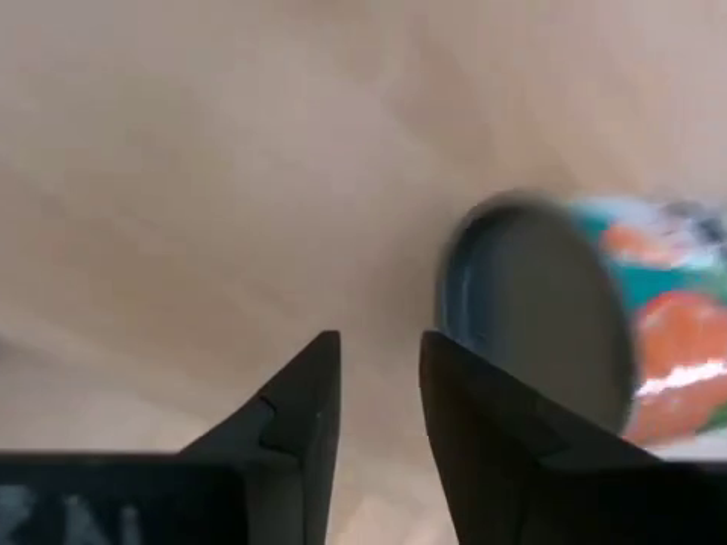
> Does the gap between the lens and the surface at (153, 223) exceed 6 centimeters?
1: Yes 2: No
1: Yes
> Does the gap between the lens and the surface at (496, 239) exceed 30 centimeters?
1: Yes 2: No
2: No
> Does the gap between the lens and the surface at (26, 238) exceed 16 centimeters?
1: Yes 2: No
2: No
